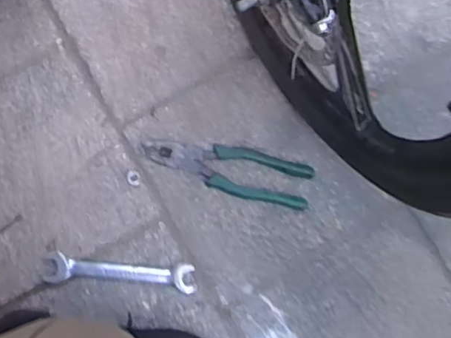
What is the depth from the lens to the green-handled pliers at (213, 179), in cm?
71.1
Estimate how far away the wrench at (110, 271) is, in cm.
69.4
